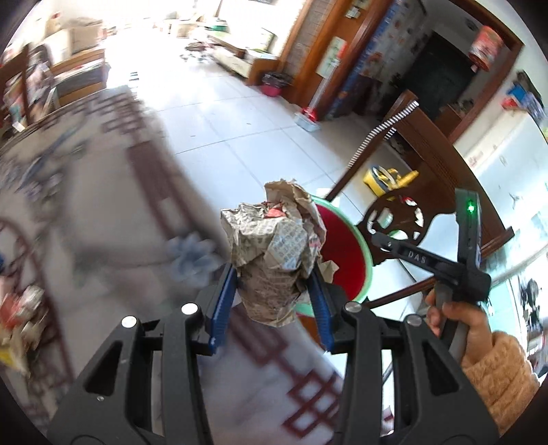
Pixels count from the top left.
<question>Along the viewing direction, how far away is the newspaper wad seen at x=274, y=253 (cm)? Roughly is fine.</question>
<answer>Around 9 cm</answer>
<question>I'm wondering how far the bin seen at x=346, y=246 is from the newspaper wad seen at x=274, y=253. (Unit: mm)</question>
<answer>Around 424 mm</answer>
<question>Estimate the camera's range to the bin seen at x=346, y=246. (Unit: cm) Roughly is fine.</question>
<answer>Around 47 cm</answer>
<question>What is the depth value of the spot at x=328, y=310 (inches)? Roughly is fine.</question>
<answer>Around 3 in</answer>
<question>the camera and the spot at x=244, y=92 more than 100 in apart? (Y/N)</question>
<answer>N</answer>
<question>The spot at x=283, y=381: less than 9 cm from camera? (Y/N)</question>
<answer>N</answer>
